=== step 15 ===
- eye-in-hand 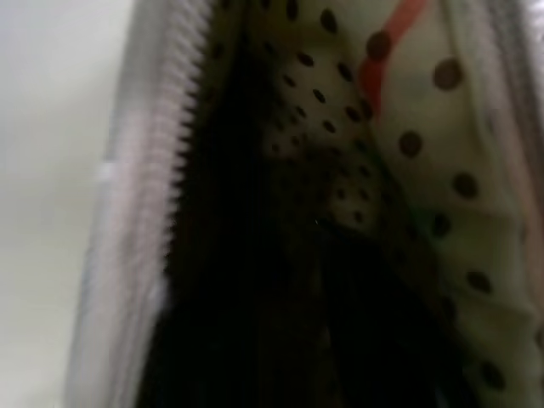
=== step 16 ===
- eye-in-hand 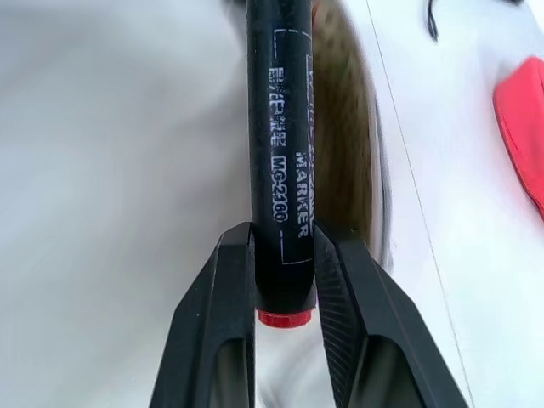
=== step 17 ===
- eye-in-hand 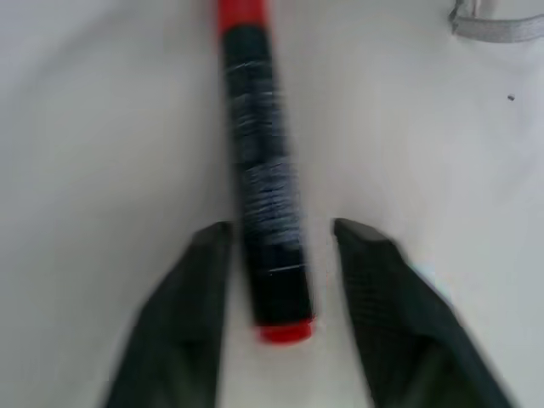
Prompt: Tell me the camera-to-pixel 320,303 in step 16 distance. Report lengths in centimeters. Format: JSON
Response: {"value_cm": 8.9}

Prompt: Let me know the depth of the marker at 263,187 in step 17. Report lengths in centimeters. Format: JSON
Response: {"value_cm": 9.9}

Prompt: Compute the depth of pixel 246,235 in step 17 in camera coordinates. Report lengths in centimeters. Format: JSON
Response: {"value_cm": 9.4}

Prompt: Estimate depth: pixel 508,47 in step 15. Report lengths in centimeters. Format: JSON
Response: {"value_cm": 4.8}

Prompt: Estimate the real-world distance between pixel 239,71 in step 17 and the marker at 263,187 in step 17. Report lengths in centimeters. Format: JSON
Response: {"value_cm": 3.6}

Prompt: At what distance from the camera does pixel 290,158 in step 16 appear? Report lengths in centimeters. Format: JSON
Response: {"value_cm": 8.9}

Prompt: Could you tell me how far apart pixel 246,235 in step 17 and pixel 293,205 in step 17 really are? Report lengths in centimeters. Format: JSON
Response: {"value_cm": 1.7}

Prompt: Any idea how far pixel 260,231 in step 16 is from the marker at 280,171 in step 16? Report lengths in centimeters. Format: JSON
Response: {"value_cm": 1.7}

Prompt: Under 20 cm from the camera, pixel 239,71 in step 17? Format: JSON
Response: {"value": true}

